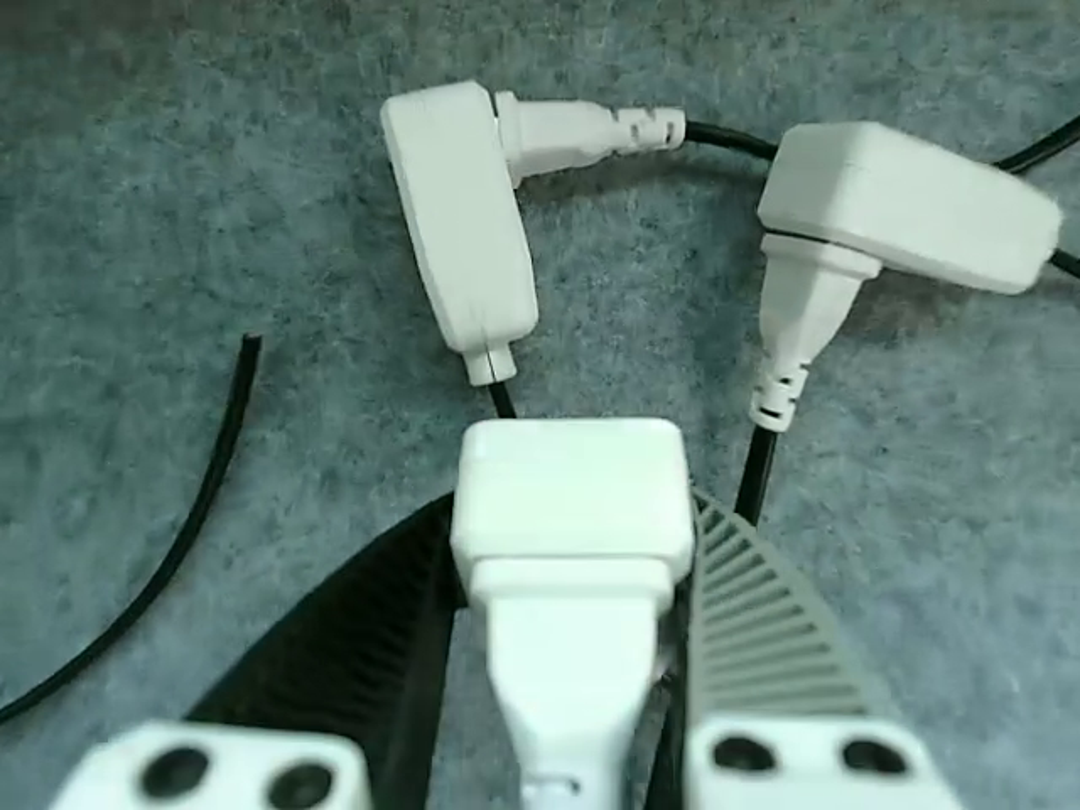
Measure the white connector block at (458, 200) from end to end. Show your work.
Real size ≈ 5.4 cm
Edges: (430, 89), (504, 378)
Apparent size = √((504 - 430)² + (378 - 89)²) = 298 px
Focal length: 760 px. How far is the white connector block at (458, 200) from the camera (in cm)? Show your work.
Depth = focal length × real size / apparent size = 760 × 5.4 / 298 = 13.8 cm
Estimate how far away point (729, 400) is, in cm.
16.9
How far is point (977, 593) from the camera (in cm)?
16.9
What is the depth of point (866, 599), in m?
0.169
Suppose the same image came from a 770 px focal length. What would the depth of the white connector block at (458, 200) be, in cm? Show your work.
Depth = focal length × real size / apparent size = 770 × 5.4 / 298 = 14.0 cm
